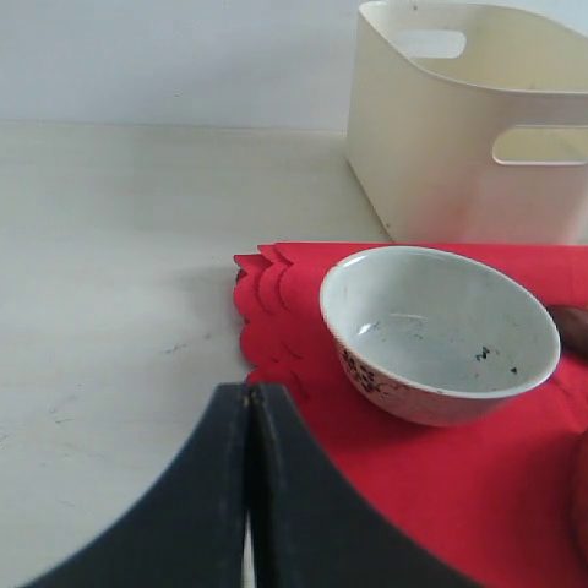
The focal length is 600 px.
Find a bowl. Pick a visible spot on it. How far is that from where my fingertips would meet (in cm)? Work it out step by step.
Where the fingertips would meet: at (257, 427), depth ≈ 12.0 cm
Bowl: at (440, 336), depth ≈ 37.0 cm
Ahead = object depth - fingertip depth = 37.0 - 12.0 = 25.0 cm
Right of the fingertips ≈ 11.6 cm
Down from the fingertips ≈ 1.1 cm
Total distance = √(ahead² + right² + down²) = √(25.0² + 11.6² + 1.1²) = 27.6 cm
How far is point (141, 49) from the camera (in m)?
0.623
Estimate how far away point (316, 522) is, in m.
0.071
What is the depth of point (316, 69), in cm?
64.0
